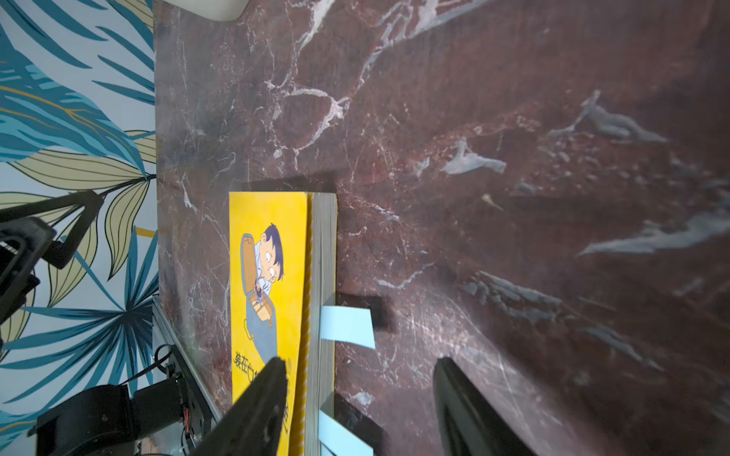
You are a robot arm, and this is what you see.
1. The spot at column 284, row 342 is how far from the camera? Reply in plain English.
Somewhere near 0.177 m.
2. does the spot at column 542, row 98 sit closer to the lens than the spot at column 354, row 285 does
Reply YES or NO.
YES
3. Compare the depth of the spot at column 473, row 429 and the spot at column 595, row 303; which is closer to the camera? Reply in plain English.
Pretty sure it's the spot at column 473, row 429.
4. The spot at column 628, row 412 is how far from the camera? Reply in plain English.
About 0.081 m.
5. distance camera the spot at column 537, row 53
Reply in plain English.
Around 0.093 m.
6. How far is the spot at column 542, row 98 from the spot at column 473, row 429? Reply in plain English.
Close to 0.101 m.
